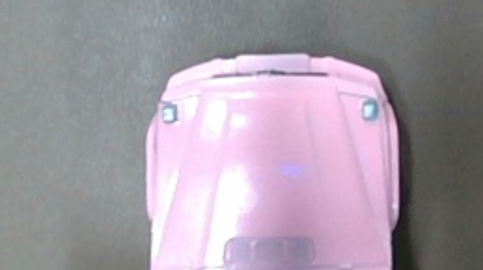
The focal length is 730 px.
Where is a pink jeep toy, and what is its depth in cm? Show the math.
Location: (271, 149)
Edge pixels: (147, 210), (397, 205)
Span in pixels = sqrt((397 - 147)**2 + (210 - 205)**2) = 250 px
Physical span ~ 4.8 cm
Depth = focal length * physical span / span in pixels = 730 * 4.8 / 250 = 14.0 cm
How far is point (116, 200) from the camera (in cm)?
16.9
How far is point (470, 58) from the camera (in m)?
0.167
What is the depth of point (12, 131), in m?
0.170
